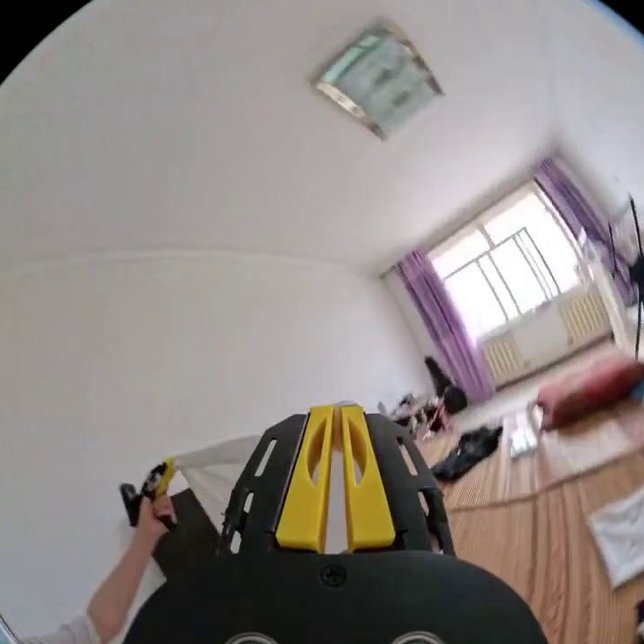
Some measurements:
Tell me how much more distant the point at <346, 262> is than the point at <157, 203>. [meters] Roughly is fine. 2.2 meters more distance.
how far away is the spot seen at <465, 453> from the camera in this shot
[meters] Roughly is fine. The spot seen at <465, 453> sits about 1.2 meters away.
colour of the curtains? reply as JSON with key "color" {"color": "purple"}
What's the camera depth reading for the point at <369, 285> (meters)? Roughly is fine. The point at <369, 285> sits about 4.2 meters away.
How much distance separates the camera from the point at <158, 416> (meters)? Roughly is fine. Looks like 1.5 meters.
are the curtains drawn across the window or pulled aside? The curtains are pulled aside to either end of the window.
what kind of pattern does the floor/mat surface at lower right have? thin stripes, like wood grain
